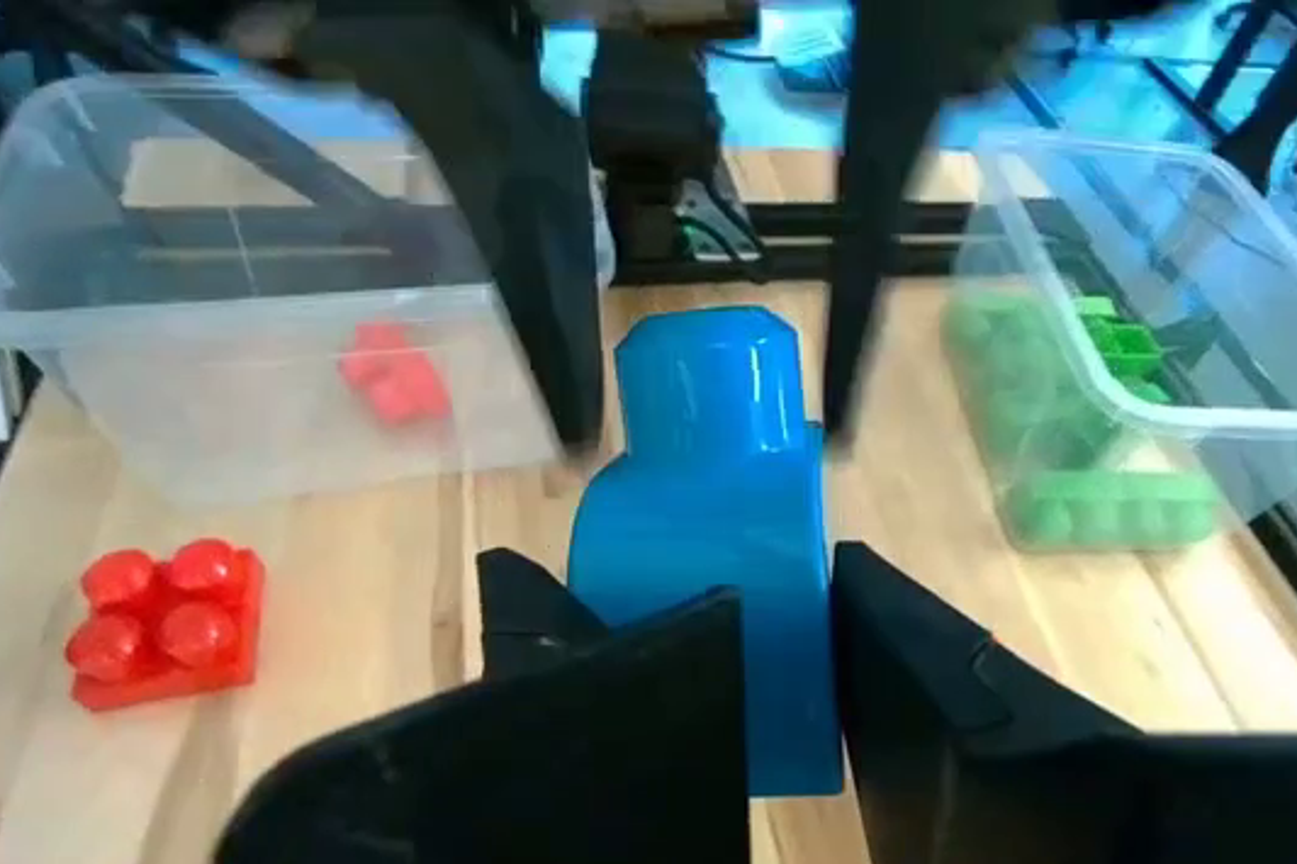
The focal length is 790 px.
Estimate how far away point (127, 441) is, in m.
0.36
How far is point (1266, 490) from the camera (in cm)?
43.9
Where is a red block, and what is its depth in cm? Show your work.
Location: (164, 643)
Endpoints: (158, 565), (177, 695)
Size in pixels = sqrt((177 - 158)**2 + (695 - 565)**2) = 131 px
Real size ~ 5.9 cm
Distance from the camera = focal length * real size / size in pixels = 790 * 5.9 / 131 = 35.6 cm
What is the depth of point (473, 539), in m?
0.43
